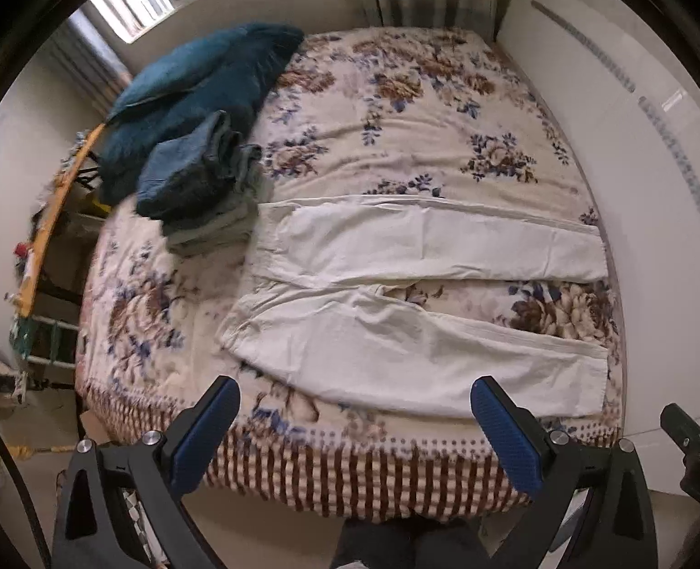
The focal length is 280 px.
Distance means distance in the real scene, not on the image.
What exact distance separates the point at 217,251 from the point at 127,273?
1.206ft

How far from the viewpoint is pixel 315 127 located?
692mm

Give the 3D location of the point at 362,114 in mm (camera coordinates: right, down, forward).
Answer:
(35, -472, 679)

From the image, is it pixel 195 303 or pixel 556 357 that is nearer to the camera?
pixel 556 357

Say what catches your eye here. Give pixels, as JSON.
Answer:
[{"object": "cluttered shelf", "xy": [38, 241]}]

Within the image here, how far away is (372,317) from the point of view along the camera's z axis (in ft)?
1.63

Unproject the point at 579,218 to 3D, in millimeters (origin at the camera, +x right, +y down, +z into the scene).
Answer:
(540, -164, 489)

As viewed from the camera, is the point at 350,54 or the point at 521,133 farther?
the point at 350,54

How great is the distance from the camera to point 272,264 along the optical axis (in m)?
0.57

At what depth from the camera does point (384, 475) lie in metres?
0.41

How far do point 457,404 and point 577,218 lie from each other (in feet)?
1.67

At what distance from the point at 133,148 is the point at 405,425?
1.13 m

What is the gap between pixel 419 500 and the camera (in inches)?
14.49

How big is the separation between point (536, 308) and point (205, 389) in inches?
27.23

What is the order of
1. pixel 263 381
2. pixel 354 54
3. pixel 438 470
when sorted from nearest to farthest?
pixel 438 470, pixel 263 381, pixel 354 54

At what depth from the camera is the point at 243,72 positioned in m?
0.68

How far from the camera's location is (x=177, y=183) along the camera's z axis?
47.2cm

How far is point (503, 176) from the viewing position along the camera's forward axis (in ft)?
1.82
